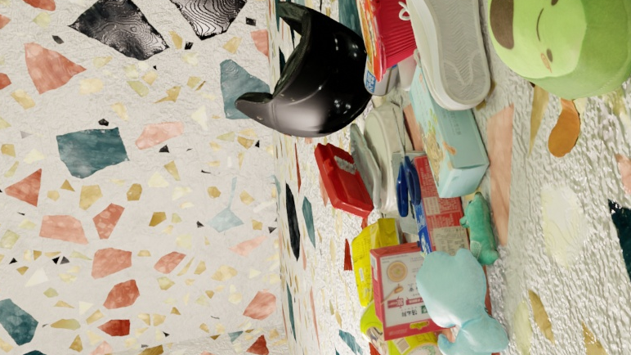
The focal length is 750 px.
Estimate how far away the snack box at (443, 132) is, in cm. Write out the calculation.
Edge pixels: (419, 67), (460, 196)
Real size parallel to the image plane ~ 17.5 cm
Size in pixels = sqrt((460 - 419)**2 + (196 - 67)**2) = 135 px
Distance from the camera = focal length * real size / size in pixels = 750 * 17.5 / 135 = 97.2 cm
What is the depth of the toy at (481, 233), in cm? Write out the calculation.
Edge pixels: (474, 193), (489, 265)
Real size parallel to the image plane ~ 9.1 cm
Size in pixels = sqrt((489 - 474)**2 + (265 - 193)**2) = 74 px
Distance from the camera = focal length * real size / size in pixels = 750 * 9.1 / 74 = 92.2 cm
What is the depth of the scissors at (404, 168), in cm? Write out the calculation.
Edge pixels: (403, 93), (409, 216)
Real size parallel to the image plane ~ 17.1 cm
Size in pixels = sqrt((409 - 403)**2 + (216 - 93)**2) = 123 px
Distance from the camera = focal length * real size / size in pixels = 750 * 17.1 / 123 = 104.3 cm
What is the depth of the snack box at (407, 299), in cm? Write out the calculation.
Edge pixels: (390, 246), (414, 335)
Real size parallel to the image plane ~ 13.4 cm
Size in pixels = sqrt((414 - 390)**2 + (335 - 246)**2) = 92 px
Distance from the camera = focal length * real size / size in pixels = 750 * 13.4 / 92 = 109.2 cm
